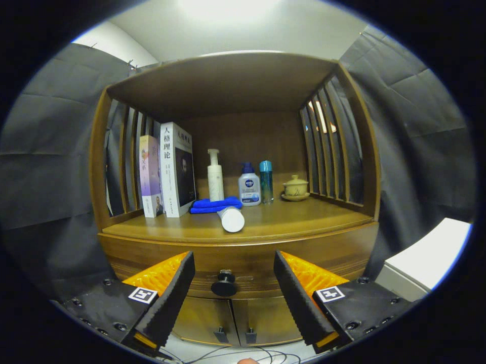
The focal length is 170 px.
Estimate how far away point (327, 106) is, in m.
0.353
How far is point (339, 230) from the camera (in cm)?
22.0
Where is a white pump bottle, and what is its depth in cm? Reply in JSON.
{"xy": [214, 176], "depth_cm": 48.2}
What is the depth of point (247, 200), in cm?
46.6
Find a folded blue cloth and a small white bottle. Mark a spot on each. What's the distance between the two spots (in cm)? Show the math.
Folded blue cloth: pixel (214, 204), depth ≈ 42.0 cm
Small white bottle: pixel (250, 186), depth ≈ 46.3 cm
Offset across the image ≈ 11.0 cm
Depth offset = 46.3 − 42.0 = 4.3 cm
Total distance = √(offset across the image² + depth offset²) = √(11.0² + 4.3²) = 11.8 cm
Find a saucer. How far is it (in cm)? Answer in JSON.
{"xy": [295, 197], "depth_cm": 46.4}
